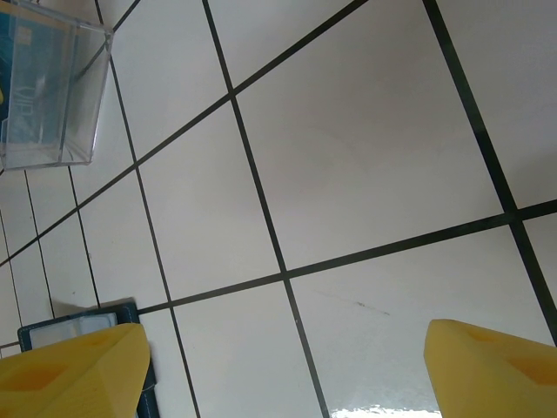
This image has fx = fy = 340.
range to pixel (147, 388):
242 mm
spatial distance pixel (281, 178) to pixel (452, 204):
78 mm
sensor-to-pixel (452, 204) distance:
126 mm
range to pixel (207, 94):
196 mm
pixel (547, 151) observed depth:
108 mm
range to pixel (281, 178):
170 mm
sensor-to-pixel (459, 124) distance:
123 mm
